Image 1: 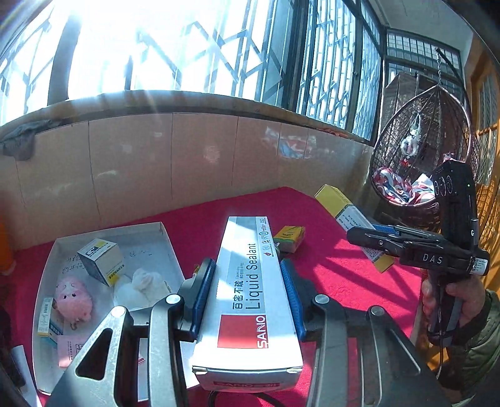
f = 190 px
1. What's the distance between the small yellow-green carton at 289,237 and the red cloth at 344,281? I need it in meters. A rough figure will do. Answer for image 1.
The red cloth at 344,281 lies at a distance from the small yellow-green carton at 289,237 of about 0.15 m.
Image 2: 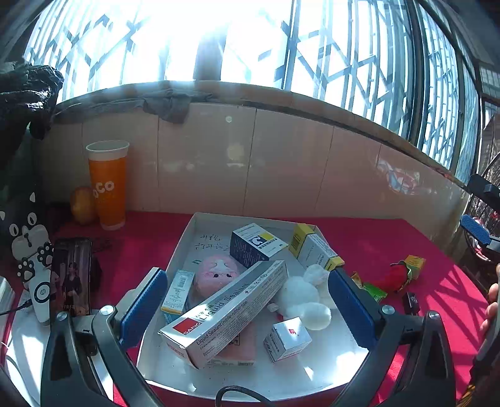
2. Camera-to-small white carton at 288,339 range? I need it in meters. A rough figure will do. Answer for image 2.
The camera is separated from the small white carton at 288,339 by 0.15 m.
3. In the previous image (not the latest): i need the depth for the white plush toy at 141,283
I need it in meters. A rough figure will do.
The white plush toy at 141,283 is at a depth of 0.20 m.
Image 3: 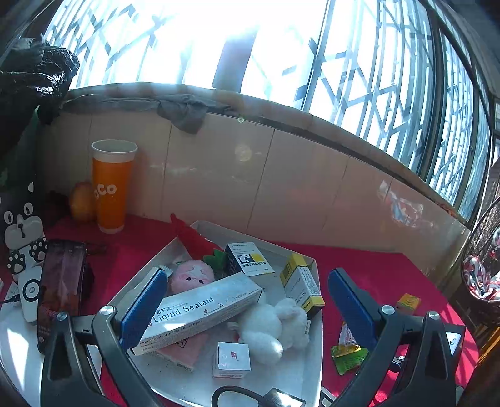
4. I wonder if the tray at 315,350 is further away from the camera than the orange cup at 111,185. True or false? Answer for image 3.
false
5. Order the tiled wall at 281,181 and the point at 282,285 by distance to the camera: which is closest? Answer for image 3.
Looking at the tiled wall at 281,181 and the point at 282,285, what sits nearer the lens is the point at 282,285.
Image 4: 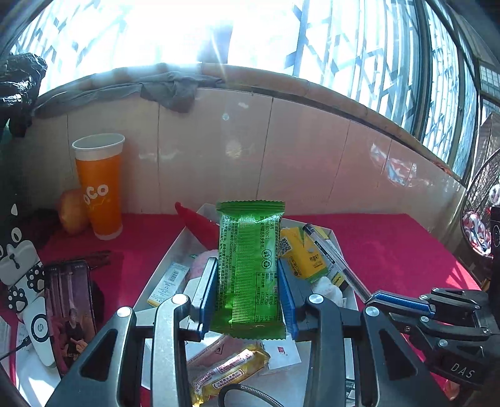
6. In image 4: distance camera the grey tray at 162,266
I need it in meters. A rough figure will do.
The grey tray at 162,266 has a depth from the camera of 0.21 m.
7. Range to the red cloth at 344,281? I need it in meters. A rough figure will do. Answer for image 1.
From the look of it, the red cloth at 344,281 is 0.33 m from the camera.
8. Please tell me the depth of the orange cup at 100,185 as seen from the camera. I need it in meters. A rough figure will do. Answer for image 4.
The orange cup at 100,185 is at a depth of 0.21 m.
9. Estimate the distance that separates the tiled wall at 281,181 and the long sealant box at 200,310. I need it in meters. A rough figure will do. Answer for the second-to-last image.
The actual distance between the tiled wall at 281,181 and the long sealant box at 200,310 is close to 0.30 m.
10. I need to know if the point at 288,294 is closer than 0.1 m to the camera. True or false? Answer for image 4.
true
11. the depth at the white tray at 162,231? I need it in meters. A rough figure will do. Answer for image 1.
From the lens, the white tray at 162,231 is about 0.36 m away.
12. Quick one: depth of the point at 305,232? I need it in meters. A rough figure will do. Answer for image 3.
From where the picture was taken, the point at 305,232 is about 0.47 m away.
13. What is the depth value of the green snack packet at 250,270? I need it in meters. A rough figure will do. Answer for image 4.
The depth of the green snack packet at 250,270 is 0.11 m.
